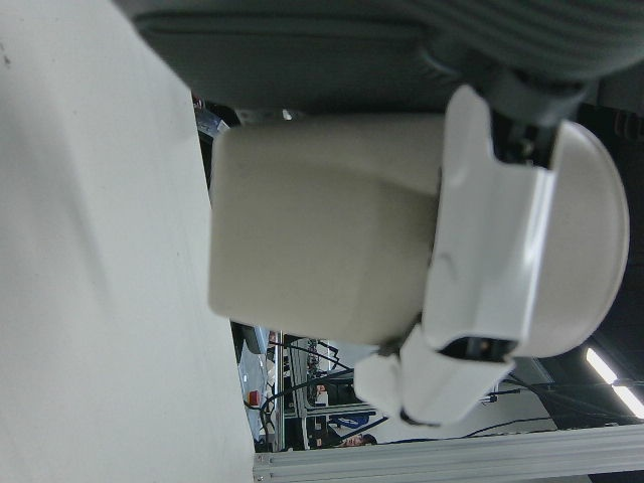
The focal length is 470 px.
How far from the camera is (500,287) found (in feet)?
0.25

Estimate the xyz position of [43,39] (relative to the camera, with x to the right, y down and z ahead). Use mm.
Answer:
(-146, -104, 241)

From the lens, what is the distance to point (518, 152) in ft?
0.24

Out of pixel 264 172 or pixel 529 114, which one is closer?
pixel 529 114

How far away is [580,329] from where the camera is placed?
10.4 cm

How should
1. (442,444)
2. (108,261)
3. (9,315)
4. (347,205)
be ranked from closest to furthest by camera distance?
(347,205)
(9,315)
(108,261)
(442,444)

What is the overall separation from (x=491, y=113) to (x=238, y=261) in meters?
0.06

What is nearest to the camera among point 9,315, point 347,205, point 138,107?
point 347,205

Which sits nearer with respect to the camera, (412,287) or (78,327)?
(412,287)

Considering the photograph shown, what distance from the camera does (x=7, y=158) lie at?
20.7 centimetres

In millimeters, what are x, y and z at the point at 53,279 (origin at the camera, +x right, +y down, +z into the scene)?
(-136, 20, 234)

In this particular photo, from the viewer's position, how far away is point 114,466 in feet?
0.92

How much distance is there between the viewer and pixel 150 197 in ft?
1.22

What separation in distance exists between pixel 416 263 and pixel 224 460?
1.699 feet

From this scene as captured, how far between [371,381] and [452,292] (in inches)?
1.69

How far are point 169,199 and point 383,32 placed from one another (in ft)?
1.22

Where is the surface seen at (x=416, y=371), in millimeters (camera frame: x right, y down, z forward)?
(18, 26, 93)

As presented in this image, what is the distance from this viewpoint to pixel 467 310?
3.08 inches

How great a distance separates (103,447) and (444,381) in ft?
0.83

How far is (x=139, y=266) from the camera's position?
0.34 m

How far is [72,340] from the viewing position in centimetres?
24.7

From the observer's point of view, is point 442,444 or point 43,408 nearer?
point 43,408

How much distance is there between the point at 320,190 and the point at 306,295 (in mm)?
23
